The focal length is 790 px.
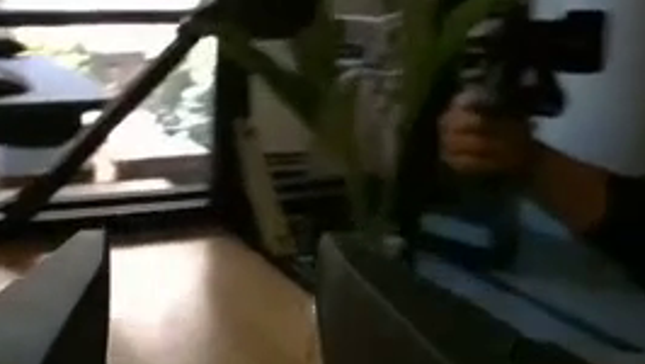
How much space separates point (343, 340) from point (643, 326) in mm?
3043

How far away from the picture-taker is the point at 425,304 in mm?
85

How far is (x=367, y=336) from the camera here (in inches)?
3.50

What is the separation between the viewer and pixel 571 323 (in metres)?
2.898

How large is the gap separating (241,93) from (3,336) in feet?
2.508

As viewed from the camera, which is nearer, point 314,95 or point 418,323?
point 418,323

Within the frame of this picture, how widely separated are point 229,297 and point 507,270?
2805 millimetres

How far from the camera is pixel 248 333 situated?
1.962 ft

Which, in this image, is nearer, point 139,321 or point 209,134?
point 139,321

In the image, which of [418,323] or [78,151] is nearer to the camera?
[418,323]

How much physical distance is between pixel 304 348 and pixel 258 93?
33.8 cm

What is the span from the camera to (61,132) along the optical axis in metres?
1.114

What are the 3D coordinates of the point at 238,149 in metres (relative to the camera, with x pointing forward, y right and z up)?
(0.814, -0.088, 0.034)

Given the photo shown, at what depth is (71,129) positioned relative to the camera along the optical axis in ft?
3.676

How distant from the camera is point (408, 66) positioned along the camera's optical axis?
42.7cm

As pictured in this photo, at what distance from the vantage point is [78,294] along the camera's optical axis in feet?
0.256

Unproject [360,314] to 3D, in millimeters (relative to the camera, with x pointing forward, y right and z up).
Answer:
(91, 4, -14)

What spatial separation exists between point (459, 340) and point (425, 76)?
360 millimetres

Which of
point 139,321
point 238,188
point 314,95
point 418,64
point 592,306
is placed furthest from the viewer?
point 592,306

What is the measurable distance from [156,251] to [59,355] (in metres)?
0.693

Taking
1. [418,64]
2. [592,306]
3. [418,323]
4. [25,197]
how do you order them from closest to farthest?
[418,323] → [418,64] → [25,197] → [592,306]

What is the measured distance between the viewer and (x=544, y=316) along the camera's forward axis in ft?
9.661

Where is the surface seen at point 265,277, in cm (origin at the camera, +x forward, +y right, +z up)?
(70.7, -5.3, -8.4)
